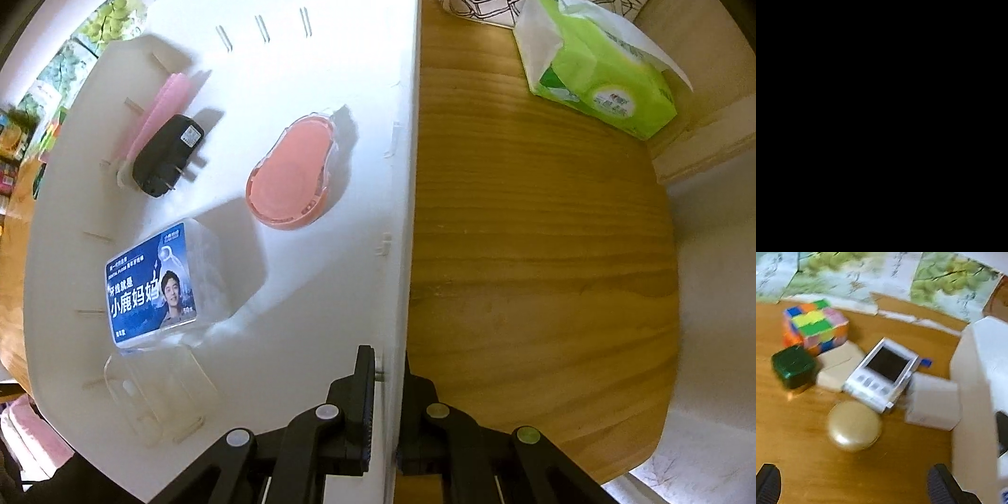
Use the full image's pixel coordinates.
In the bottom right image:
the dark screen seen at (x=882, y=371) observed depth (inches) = 10.9
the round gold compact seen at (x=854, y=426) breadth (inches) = 2.1
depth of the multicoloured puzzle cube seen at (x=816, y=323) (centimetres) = 26.1
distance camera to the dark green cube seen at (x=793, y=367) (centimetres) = 24.1
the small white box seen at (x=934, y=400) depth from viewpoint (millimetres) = 261
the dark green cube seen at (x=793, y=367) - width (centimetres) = 4.0
